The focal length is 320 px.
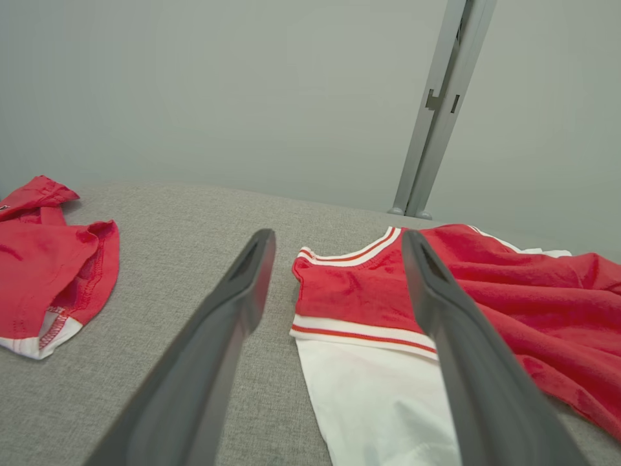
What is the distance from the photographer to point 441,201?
2.297 ft

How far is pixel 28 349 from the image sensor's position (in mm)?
194

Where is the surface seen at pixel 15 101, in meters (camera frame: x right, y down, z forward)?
(-0.624, -0.278, 0.661)

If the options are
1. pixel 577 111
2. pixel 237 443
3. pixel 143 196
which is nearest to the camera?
pixel 237 443

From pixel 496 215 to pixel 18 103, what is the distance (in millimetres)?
1080

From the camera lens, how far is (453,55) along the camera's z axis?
1.814 ft

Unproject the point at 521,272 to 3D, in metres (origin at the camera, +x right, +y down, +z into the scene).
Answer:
(0.185, 0.034, 0.264)

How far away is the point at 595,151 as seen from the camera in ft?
1.986

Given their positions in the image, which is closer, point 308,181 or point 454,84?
point 454,84

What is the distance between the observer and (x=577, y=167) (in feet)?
2.060

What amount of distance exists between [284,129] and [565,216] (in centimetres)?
67.2

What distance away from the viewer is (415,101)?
23.26 inches

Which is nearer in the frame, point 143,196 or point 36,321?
point 36,321

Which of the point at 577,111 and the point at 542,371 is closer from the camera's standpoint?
the point at 542,371

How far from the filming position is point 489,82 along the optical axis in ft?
1.839

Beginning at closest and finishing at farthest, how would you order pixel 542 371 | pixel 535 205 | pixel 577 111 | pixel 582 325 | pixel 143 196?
pixel 542 371 < pixel 582 325 < pixel 143 196 < pixel 577 111 < pixel 535 205

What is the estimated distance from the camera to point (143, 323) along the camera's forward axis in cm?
22.8

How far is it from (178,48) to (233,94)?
12.5cm

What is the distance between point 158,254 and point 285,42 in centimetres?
46.1

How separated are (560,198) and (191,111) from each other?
826 millimetres

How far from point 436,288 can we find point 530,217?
0.790 m

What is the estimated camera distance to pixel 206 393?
0.207ft

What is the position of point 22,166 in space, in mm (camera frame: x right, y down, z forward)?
(-674, -157, 743)
